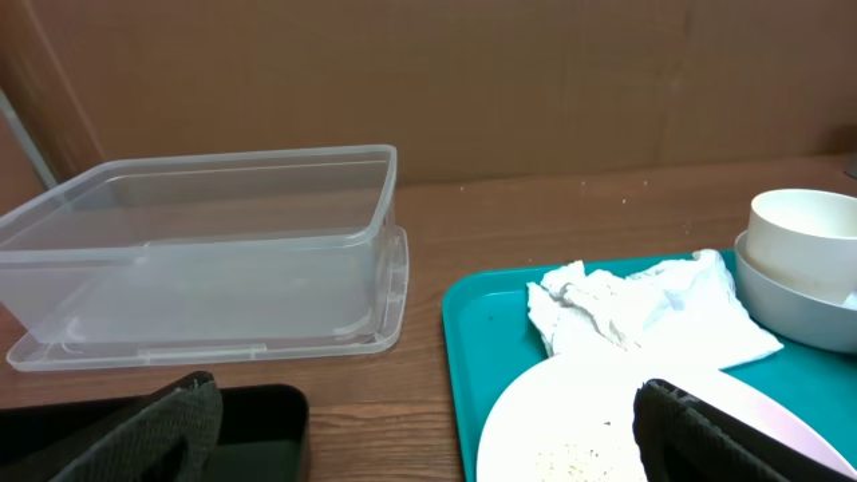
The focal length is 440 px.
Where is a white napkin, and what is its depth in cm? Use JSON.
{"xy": [664, 313], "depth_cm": 31.9}
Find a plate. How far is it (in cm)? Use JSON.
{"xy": [567, 400], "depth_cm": 26.6}
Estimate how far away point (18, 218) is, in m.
0.338
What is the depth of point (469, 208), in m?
0.541
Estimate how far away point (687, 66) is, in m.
0.545
